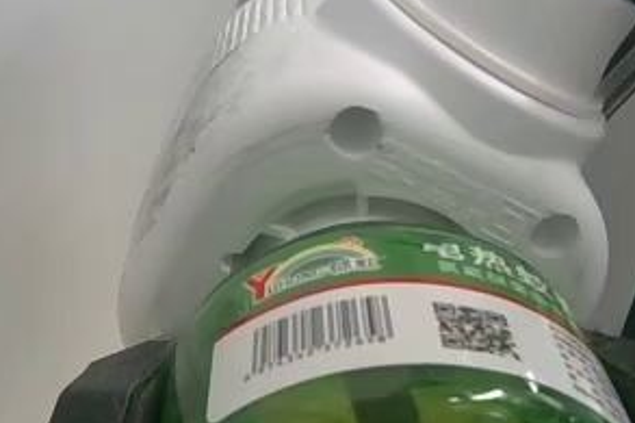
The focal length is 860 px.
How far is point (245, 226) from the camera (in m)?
0.099
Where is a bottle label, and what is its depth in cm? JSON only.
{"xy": [378, 298], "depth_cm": 6.7}
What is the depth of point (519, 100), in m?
0.092
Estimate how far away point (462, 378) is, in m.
0.062
